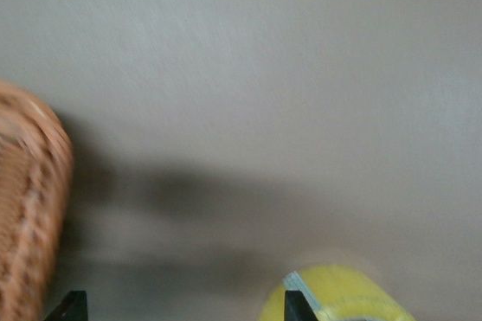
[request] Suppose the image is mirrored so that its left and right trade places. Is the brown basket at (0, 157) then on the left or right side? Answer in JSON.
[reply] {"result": "right"}
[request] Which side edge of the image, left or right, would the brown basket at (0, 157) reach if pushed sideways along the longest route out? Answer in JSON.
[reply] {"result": "right"}
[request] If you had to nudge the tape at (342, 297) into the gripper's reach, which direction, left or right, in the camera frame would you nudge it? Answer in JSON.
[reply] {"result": "left"}
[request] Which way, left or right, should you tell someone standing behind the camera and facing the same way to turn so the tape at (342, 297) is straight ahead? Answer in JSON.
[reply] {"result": "right"}
